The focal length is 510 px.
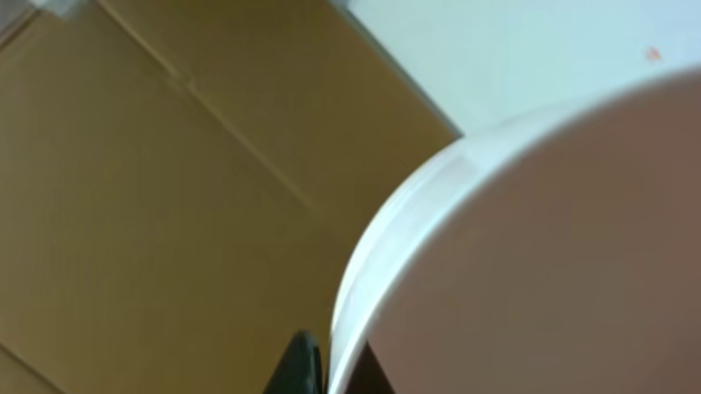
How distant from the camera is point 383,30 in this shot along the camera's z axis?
0.657m

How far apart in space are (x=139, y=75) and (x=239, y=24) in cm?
14.1

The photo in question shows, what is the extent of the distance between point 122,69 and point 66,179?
15.1cm

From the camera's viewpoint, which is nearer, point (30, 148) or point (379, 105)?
point (30, 148)

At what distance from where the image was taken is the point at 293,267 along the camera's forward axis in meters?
0.674

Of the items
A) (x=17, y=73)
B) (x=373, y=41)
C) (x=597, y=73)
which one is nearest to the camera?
(x=597, y=73)

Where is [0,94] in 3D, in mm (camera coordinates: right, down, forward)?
(-414, -122, 566)

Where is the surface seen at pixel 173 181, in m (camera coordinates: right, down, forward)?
(-0.224, -0.020, 0.626)

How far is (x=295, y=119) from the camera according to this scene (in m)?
0.662

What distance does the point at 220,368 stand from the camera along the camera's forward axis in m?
0.658

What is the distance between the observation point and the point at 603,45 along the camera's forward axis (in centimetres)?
42.4

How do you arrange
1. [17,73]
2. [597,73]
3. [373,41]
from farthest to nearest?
[373,41]
[17,73]
[597,73]

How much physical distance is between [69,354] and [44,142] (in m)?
0.263

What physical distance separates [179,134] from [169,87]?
0.196 ft

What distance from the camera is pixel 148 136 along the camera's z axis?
0.614 meters

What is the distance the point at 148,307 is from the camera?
62.8cm

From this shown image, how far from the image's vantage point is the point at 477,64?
0.563 meters

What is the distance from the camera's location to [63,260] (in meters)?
0.597

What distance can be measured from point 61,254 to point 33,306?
2.78 inches

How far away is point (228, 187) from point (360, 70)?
0.773ft

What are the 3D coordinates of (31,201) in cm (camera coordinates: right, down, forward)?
(-38.4, 0.6, 58.3)

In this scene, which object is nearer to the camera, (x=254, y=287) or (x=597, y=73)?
(x=597, y=73)
